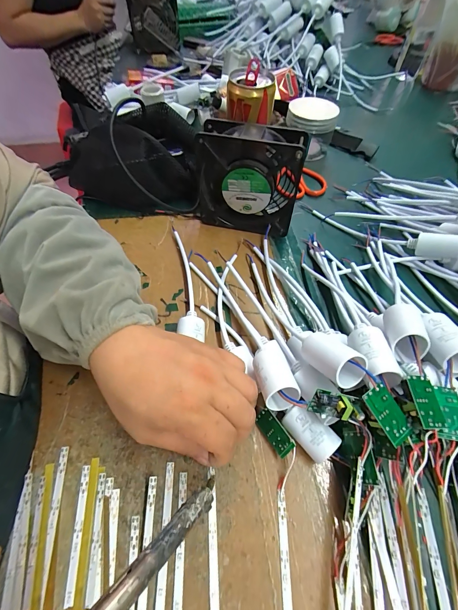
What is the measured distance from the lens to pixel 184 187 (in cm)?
40.6

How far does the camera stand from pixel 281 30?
62.0 centimetres

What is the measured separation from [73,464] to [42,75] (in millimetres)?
1658

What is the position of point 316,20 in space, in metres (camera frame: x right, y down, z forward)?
(0.188, -0.613, 0.607)

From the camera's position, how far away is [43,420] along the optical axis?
251mm

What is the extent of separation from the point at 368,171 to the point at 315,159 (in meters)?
0.091

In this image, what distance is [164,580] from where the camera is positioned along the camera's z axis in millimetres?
192

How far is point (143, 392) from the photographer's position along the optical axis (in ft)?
0.614

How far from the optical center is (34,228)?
9.88 inches

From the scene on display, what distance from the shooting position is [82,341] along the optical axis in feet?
0.678

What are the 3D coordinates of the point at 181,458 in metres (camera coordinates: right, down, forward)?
(-0.040, 0.129, 0.236)

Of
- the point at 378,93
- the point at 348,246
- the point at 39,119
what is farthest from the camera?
the point at 39,119

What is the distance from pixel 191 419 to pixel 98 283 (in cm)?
13.1

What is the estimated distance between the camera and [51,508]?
214mm

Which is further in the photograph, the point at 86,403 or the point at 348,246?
the point at 348,246

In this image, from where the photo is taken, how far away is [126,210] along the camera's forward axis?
16.32 inches

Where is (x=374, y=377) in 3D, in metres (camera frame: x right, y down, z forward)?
(0.104, 0.052, 0.201)

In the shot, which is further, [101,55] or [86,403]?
[101,55]

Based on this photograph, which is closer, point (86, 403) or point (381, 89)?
point (86, 403)

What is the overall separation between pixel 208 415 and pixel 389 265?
29.8cm

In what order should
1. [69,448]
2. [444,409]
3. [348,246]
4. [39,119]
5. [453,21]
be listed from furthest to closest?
[39,119], [453,21], [348,246], [69,448], [444,409]

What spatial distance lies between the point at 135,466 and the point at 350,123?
0.768 m

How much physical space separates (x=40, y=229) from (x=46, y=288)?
60mm
